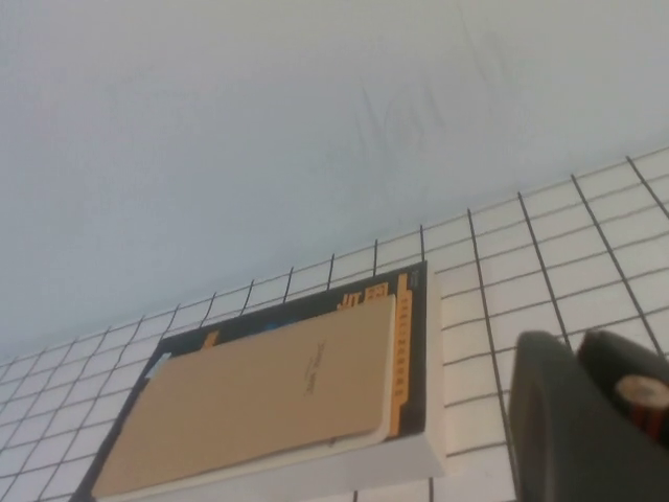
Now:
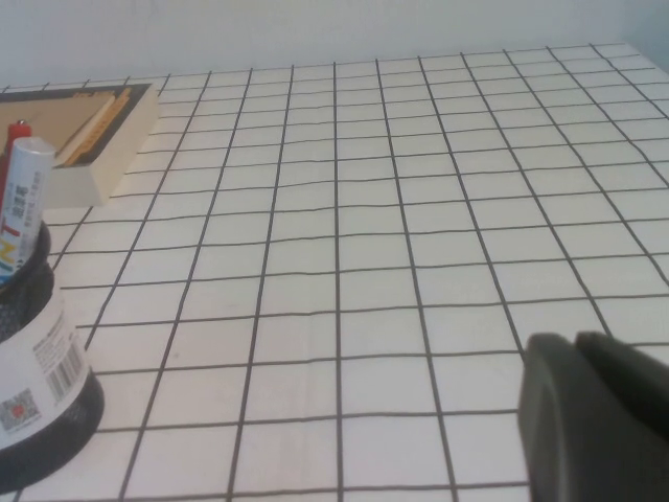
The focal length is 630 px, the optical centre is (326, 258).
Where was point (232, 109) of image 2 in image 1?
[530, 266]
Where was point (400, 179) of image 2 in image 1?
out of view
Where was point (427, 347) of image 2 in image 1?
out of view
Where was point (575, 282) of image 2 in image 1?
out of view
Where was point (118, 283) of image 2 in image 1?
out of view
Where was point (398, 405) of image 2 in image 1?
out of view
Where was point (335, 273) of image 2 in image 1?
out of view
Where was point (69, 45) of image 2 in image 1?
[306, 226]
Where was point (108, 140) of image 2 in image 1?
[422, 377]
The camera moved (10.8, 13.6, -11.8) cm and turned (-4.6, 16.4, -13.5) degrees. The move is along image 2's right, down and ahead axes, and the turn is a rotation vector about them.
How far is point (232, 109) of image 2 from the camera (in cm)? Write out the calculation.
In image 1: (530, 266)
Lens distortion: small
With the camera's turn undone = (530, 266) rotated by (4.6, -16.4, 13.5) degrees = (343, 241)
Parallax in y = 241 - 109 = 132 px
Pixels from centre = 241 - 258 = -17 px
Depth = (focal length * move down - pixels from centre * move ahead) / parallax = (630 * 13.6 - (-17) * (-11.8)) / 132 = (8568 - 200.6) / 132 = 8367.4 / 132 = 63.4 cm
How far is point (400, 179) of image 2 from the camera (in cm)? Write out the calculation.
In image 1: out of view, so can't triangulate
Depth ~ 49.4 cm
